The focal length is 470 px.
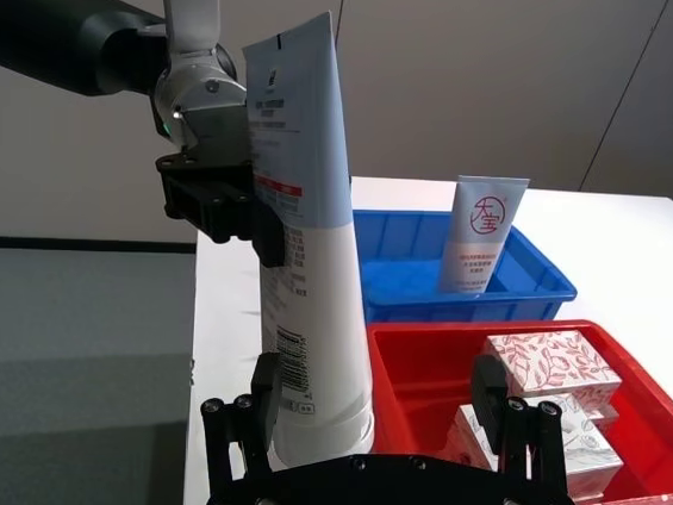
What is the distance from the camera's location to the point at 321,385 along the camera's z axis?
0.663 ft

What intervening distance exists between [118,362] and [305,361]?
115.3 cm

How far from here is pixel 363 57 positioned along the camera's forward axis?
135.0 cm

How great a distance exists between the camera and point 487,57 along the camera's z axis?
54.75 inches

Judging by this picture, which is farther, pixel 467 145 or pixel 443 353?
pixel 467 145

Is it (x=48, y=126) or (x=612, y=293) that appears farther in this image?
(x=48, y=126)

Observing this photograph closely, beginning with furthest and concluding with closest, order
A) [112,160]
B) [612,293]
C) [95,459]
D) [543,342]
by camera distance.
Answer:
1. [112,160]
2. [95,459]
3. [612,293]
4. [543,342]

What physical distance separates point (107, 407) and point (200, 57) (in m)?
1.03

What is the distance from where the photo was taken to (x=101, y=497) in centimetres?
94.0

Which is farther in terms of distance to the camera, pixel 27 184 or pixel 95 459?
pixel 27 184

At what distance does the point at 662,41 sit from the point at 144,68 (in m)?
1.67

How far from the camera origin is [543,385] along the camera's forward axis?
34.6 centimetres

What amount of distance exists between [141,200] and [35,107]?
0.38 m

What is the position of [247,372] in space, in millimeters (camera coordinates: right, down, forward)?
(-80, 108, 427)

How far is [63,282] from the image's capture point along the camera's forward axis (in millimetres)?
1405

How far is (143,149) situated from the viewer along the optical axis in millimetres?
1418

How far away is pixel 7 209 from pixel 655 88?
2142 millimetres

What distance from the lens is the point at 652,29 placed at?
1.40 meters

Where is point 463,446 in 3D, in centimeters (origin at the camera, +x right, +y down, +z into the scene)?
(8.7, 13.2, 31.8)

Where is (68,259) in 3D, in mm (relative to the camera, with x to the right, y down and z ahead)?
(-842, 20, 1486)

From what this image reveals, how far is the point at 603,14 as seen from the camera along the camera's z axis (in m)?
1.36

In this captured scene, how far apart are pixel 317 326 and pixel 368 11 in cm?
129.1

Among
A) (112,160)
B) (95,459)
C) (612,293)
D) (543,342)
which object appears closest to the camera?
(543,342)
